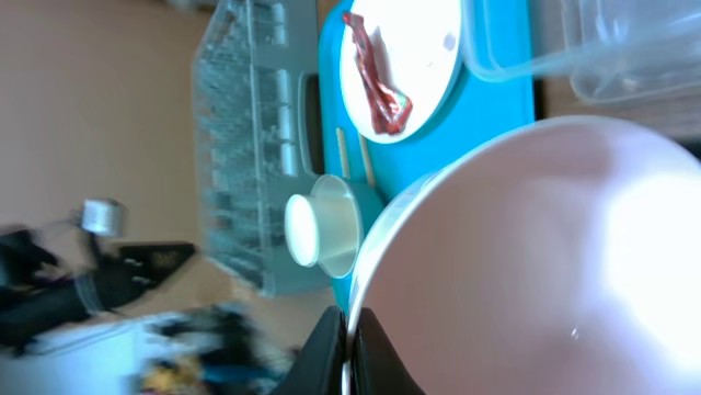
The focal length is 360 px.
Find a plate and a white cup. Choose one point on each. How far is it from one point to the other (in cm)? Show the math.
Plate: pixel (412, 26), depth ≈ 35.4 cm
White cup: pixel (322, 224), depth ≈ 36.1 cm
Offset in the image plane ≈ 21.7 cm
Depth offset = 36.1 - 35.4 = 0.7 cm
Total distance = √(offset in the image plane² + depth offset²) = √(21.7² + 0.7²) = 21.7 cm
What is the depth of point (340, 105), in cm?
48.6
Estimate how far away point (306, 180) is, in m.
0.518
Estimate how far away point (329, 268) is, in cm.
41.7
